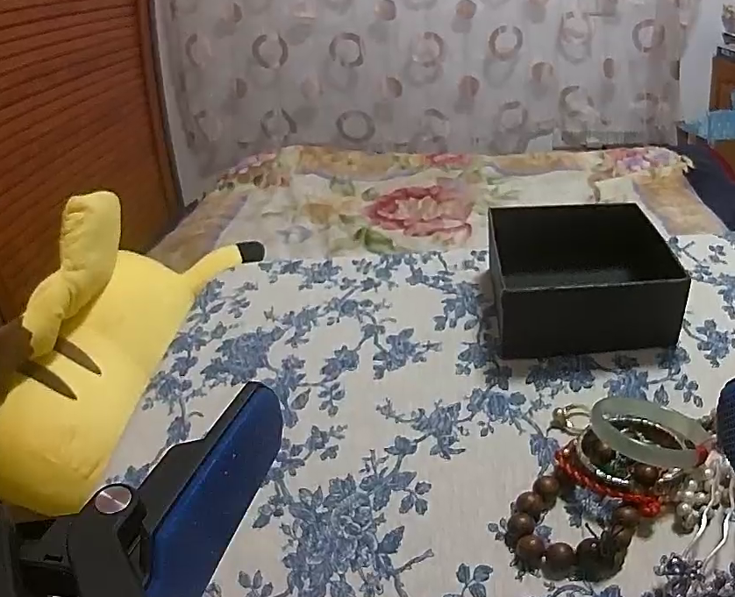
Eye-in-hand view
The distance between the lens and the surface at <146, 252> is 3.9 ft.
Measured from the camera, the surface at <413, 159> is 5.0 ft away.
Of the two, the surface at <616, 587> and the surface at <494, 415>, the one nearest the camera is the surface at <616, 587>.
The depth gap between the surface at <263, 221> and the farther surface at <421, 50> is 2.6 ft.
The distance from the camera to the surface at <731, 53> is 5.7 ft.
